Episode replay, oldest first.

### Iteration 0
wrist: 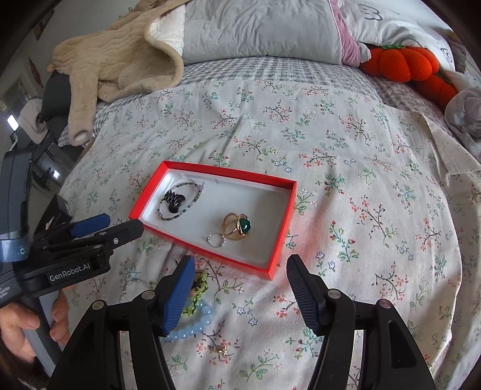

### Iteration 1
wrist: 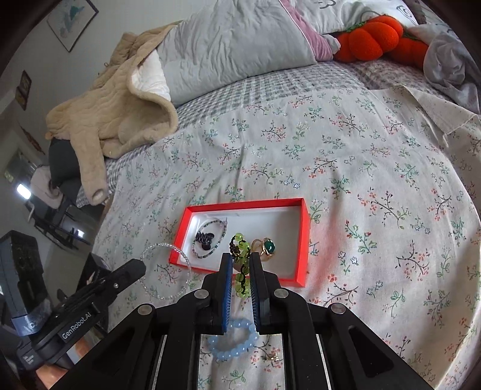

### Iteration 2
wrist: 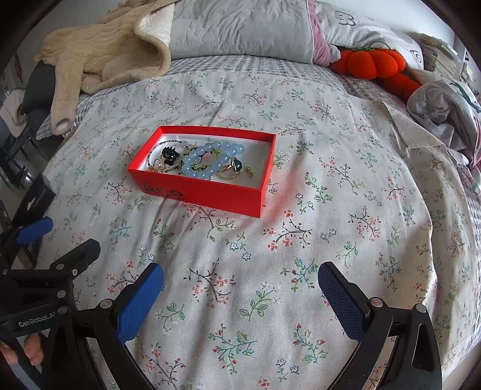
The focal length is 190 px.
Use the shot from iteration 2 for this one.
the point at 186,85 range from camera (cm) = 39
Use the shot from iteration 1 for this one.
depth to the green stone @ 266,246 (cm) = 20
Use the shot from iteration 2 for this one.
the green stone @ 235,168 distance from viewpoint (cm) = 20
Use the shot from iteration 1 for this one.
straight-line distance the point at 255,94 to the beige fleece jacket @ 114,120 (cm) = 77
